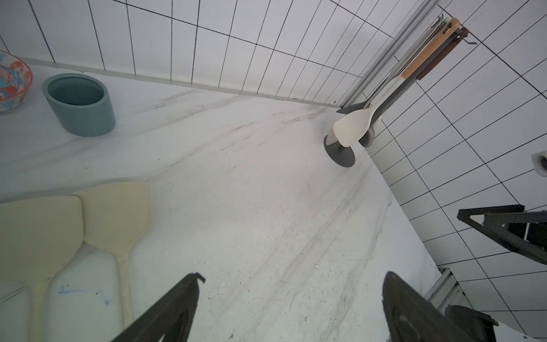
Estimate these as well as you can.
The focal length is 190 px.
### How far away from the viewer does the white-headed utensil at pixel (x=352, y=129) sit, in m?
It's 0.584 m away.

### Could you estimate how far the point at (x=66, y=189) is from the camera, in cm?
Maybe 29.9 cm.

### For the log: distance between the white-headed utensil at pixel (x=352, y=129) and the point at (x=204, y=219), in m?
That's roughly 0.469 m.

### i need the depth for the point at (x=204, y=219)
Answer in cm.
37.3 cm or so.

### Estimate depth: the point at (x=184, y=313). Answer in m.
It's 0.084 m away.

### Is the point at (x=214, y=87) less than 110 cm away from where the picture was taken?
Yes

